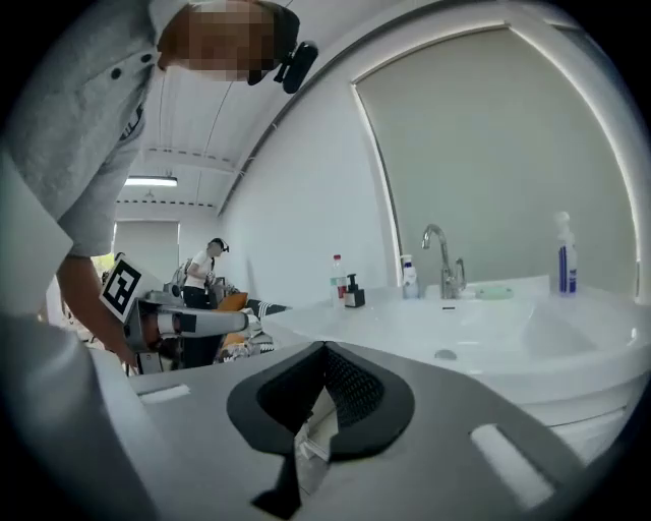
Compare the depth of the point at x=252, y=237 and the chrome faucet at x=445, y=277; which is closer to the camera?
chrome faucet at x=445, y=277
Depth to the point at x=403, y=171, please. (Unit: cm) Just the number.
75.6
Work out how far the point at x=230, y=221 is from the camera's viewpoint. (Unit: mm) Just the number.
2626
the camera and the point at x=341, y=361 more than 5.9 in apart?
No
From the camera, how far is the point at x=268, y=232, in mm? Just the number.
1511
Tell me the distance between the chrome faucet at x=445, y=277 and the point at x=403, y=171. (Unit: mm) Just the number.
649
